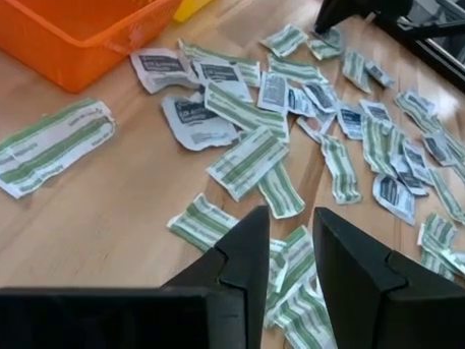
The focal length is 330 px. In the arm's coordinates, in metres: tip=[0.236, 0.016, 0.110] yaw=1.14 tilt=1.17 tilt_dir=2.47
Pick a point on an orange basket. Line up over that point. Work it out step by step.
Orange basket: pixel (94, 22)
Where the gripper would land: (178, 325)
Offset right in the image ≈ -0.122 m
Offset up in the image ≈ 0.220 m
Image right, in the arm's axes = (cos(yaw), sin(yaw)) = (cos(1.14), sin(1.14)) = (0.418, 0.909)
Image up, in the arm's axes = (-sin(yaw), cos(yaw)) = (-0.909, 0.418)
Move = offset right × image right + offset up × image up = -0.122 × (0.418, 0.909) + 0.220 × (-0.909, 0.418) = (-0.251, -0.019) m
New position = tip + move = (0.236, 0.016) + (-0.251, -0.019) = (-0.015, -0.003) m
Distance to move = √((-0.251)² + (-0.019)²) = 0.252 m
Lined up already (within 0.02 m)? 0.252 ≥ 0.02, so no
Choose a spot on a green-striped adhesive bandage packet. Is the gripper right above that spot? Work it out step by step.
Green-striped adhesive bandage packet: pixel (19, 162)
Where the gripper would land: (178, 325)
Offset right in the image ≈ -0.111 m
Offset up in the image ≈ 0.071 m
Image right, in the arm's axes = (cos(yaw), sin(yaw)) = (cos(1.14), sin(1.14)) = (0.418, 0.909)
Image up, in the arm's axes = (-sin(yaw), cos(yaw)) = (-0.909, 0.418)
Move = offset right × image right + offset up × image up = -0.111 × (0.418, 0.909) + 0.071 × (-0.909, 0.418) = (-0.111, -0.071) m
New position = tip + move = (0.236, 0.016) + (-0.111, -0.071) = (0.125, -0.055) m
Distance to move = √((-0.111)² + (-0.071)²) = 0.132 m
Lined up (within 0.02 m)? 0.132 ≥ 0.02, so no
